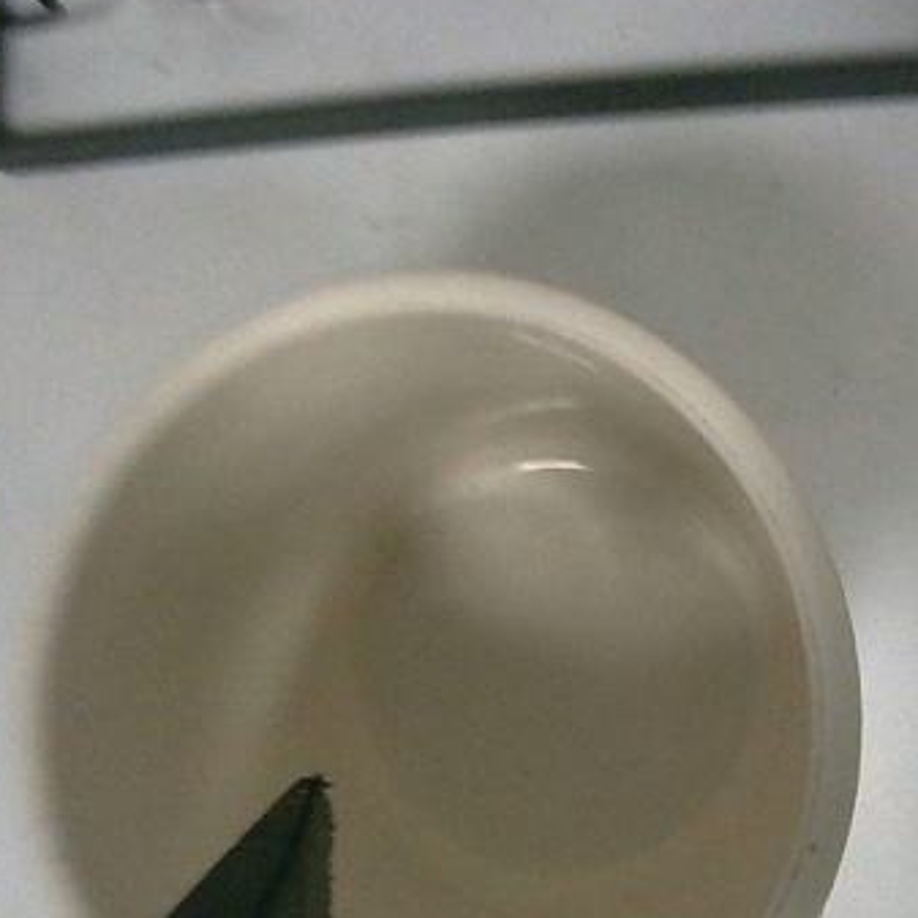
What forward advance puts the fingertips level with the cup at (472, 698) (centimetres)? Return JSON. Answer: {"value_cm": 8.4}
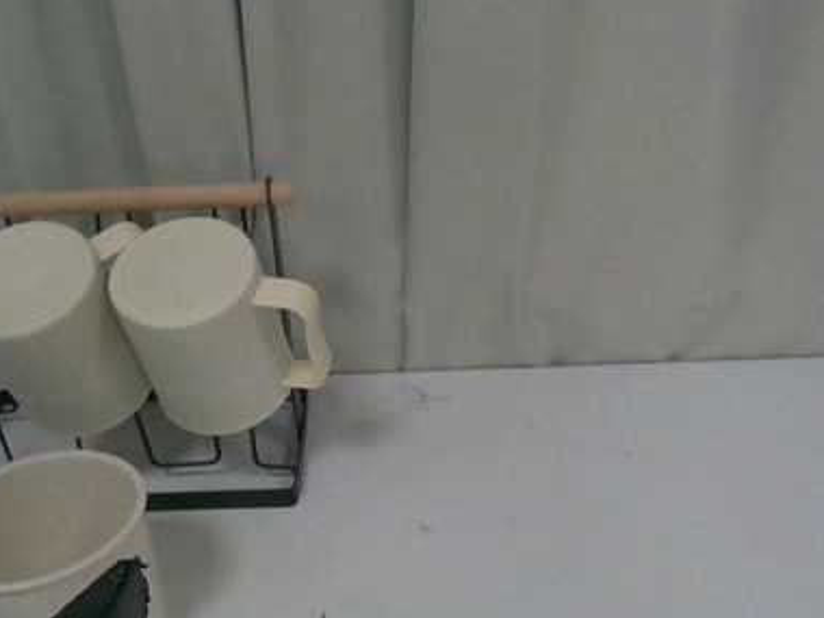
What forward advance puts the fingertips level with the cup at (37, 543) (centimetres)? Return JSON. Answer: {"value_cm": 25.3}
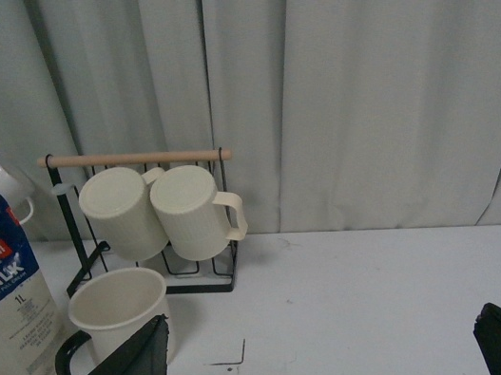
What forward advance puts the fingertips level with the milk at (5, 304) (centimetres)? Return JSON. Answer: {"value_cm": 18.5}
